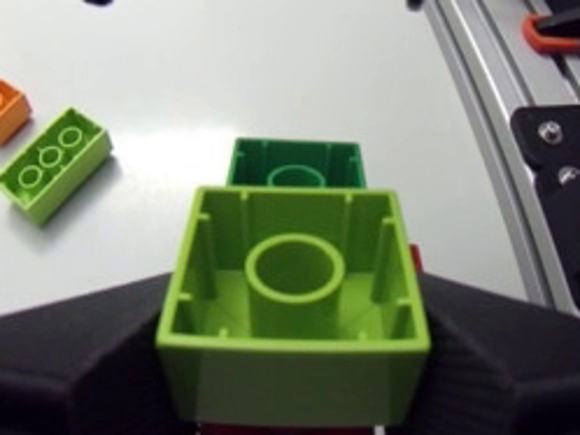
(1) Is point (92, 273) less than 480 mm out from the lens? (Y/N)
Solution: Y.
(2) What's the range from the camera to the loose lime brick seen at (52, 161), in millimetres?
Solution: 270
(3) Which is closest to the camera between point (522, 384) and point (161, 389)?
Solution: point (522, 384)
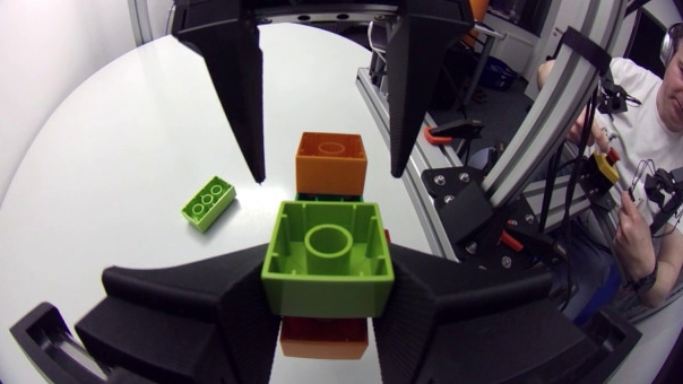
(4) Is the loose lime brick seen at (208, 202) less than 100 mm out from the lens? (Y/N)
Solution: N.
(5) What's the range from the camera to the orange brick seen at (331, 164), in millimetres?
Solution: 121
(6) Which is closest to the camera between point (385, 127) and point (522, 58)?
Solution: point (385, 127)
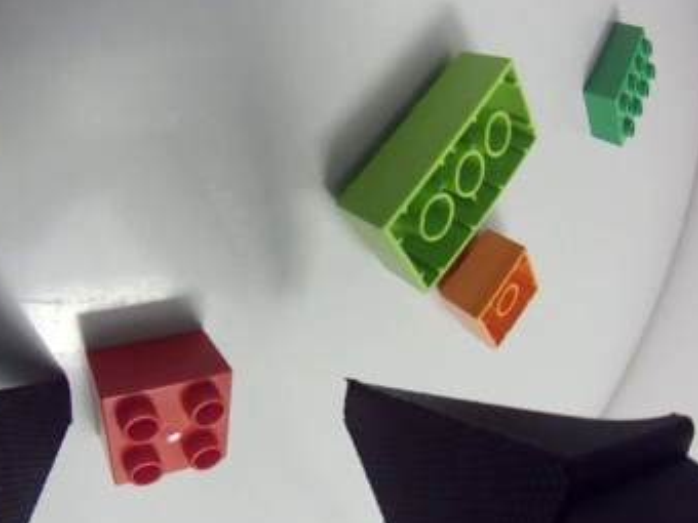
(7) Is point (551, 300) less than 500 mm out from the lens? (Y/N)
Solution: Y.
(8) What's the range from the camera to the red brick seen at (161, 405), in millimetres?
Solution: 95
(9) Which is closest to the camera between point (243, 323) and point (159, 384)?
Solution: point (159, 384)
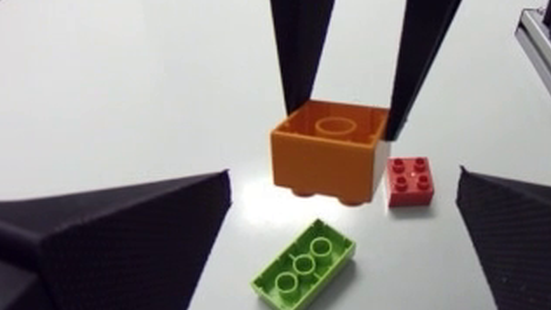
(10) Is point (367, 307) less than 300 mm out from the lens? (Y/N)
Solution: Y.
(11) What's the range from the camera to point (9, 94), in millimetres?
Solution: 405
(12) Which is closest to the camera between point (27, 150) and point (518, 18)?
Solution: point (27, 150)
